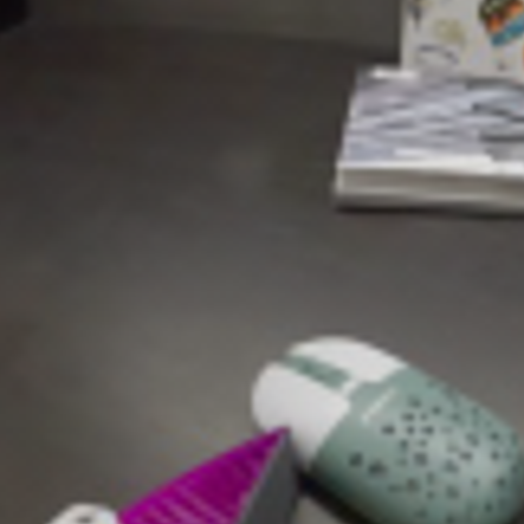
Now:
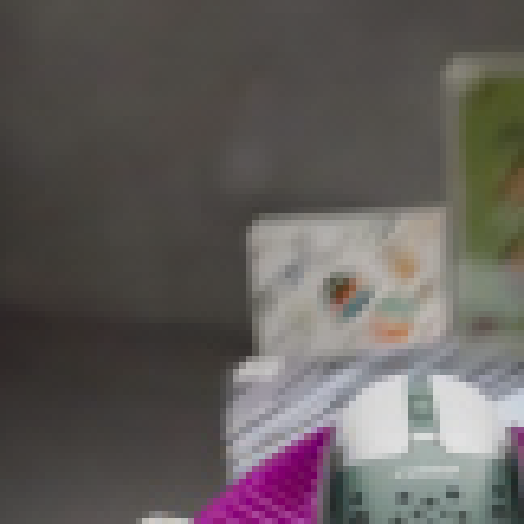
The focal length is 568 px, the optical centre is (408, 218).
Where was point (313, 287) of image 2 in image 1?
[470, 2]
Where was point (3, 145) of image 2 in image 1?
out of view
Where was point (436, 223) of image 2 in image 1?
out of view
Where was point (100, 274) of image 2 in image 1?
out of view
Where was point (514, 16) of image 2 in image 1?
out of view
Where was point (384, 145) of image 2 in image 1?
out of view
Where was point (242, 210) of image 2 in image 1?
out of view
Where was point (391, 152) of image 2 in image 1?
out of view
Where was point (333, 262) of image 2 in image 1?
out of view
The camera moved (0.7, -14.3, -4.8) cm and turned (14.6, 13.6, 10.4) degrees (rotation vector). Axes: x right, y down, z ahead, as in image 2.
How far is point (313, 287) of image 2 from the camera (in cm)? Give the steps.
Match in image 1: (470, 2)
Lens distortion: too large to triangulate
Depth ≈ 61.0 cm
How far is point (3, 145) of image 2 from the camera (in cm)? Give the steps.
Match in image 1: out of view, so can't triangulate
Depth ≈ 61.9 cm
